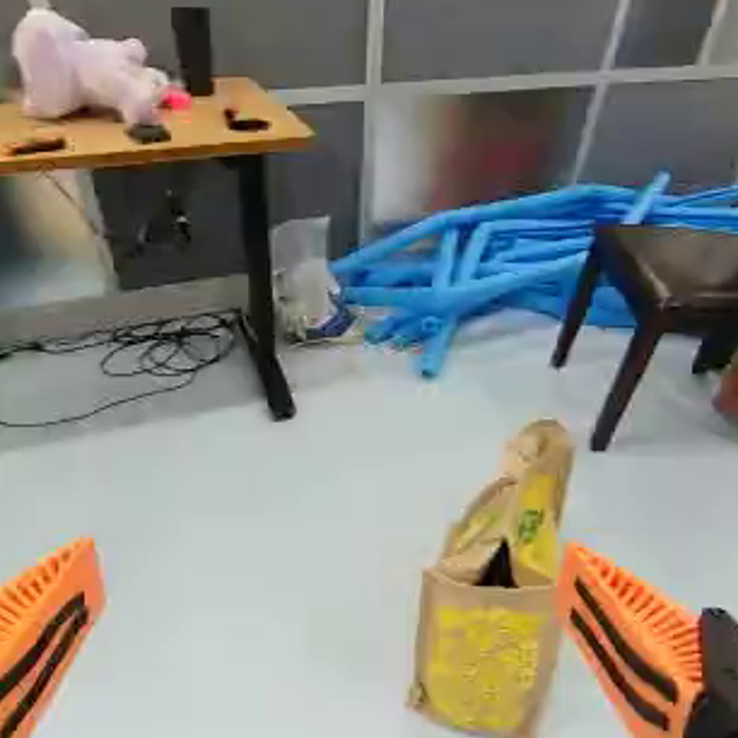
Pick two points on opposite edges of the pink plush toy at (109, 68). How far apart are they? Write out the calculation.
Actual size ≈ 27.6 cm
Opposite edges: (18, 61), (162, 73)
Size in the image = sqrt((162 - 18)^2 + (73 - 61)^2) = 144 px
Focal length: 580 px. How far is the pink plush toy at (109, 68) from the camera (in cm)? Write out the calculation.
Depth = focal length * actual size / size in the image = 580 * 27.6 / 144 = 111.2 cm
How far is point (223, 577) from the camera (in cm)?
119.0
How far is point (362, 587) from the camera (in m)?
1.175
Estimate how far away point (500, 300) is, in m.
2.027
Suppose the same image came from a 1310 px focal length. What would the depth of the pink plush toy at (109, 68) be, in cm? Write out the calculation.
Depth = focal length * actual size / size in the image = 1310 * 27.6 / 144 = 251.1 cm
